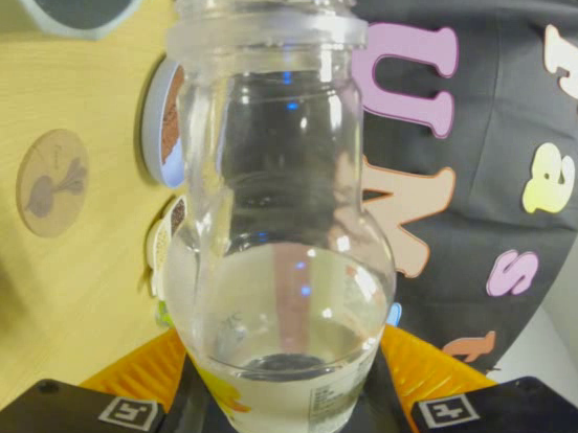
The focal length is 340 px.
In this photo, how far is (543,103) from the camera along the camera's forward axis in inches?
31.45

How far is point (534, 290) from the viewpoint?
3.360 ft

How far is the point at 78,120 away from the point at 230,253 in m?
0.268

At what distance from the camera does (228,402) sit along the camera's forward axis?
10.0 cm

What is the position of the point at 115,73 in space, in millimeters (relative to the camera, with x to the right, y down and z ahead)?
(-180, -163, 291)

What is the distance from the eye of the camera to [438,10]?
27.35 inches

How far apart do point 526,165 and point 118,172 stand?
104.9 centimetres

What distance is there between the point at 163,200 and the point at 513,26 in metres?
1.095

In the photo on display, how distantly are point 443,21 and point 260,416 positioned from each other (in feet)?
3.277

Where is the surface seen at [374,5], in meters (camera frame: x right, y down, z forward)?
(0.216, -0.601, 0.687)

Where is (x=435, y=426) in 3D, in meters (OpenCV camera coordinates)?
(0.035, 0.061, 0.063)

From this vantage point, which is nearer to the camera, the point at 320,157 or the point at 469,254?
the point at 320,157

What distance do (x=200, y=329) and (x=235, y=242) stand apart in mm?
30

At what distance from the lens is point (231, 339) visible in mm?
81

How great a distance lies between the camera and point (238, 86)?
6.5 centimetres

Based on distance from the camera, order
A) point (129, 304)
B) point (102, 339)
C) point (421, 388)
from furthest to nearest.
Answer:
point (129, 304), point (102, 339), point (421, 388)

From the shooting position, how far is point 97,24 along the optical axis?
0.084m

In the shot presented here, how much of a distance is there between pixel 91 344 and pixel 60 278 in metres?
0.125

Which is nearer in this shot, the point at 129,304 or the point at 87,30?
the point at 87,30

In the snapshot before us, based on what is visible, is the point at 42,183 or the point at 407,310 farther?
the point at 407,310

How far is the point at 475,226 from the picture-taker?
898 mm

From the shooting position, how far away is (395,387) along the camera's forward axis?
9.1cm

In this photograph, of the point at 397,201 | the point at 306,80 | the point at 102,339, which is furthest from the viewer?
the point at 397,201
